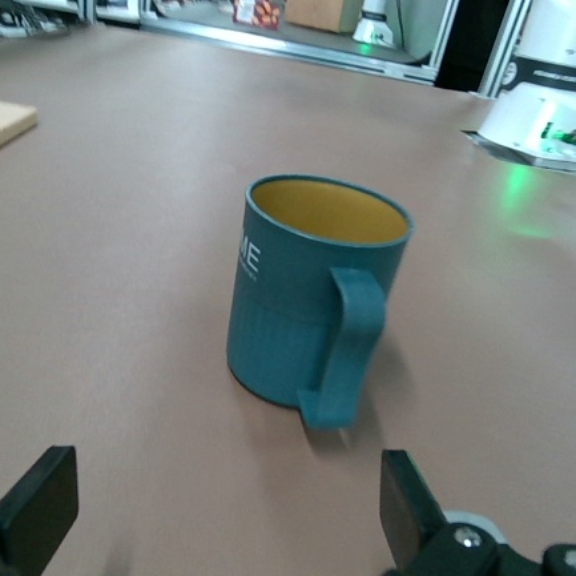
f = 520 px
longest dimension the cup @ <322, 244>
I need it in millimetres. 121 mm
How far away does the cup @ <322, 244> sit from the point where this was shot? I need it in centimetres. 21.1 cm
